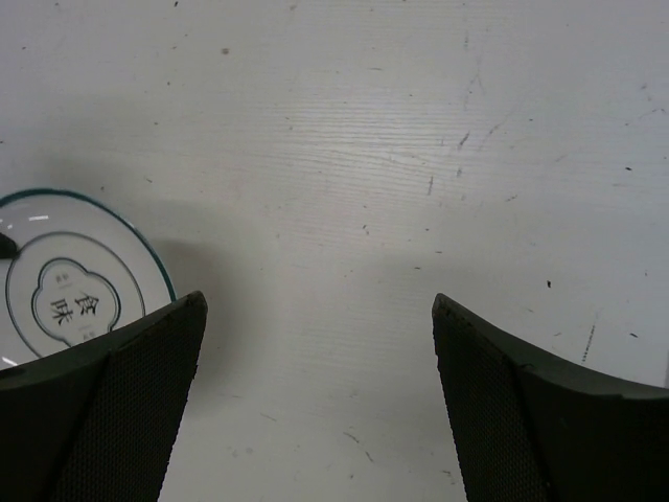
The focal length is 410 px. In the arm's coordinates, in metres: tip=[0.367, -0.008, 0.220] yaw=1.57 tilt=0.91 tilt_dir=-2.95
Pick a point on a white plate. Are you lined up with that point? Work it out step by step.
White plate: at (87, 276)
Where the gripper would land if lowered straight down: (387, 275)
Gap right in the image ≈ -0.216 m
Gap up in the image ≈ 0.000 m
Image right, in the arm's axes = (cos(yaw), sin(yaw)) = (cos(1.57), sin(1.57)) = (0.001, 1.000)
Image up, in the arm's axes = (-sin(yaw), cos(yaw)) = (-1.000, 0.001)
Move = gap right × image right + gap up × image up = -0.216 × (0.001, 1.000) + 0.000 × (-1.000, 0.001) = (0.000, -0.216) m
Target = tip + move = (0.367, -0.008) + (0.000, -0.216) = (0.367, -0.224) m
Length of the move = √(0.000² + (-0.216)²) = 0.216 m
Lined up (within 0.02 m)? 0.216 ≥ 0.02, so no
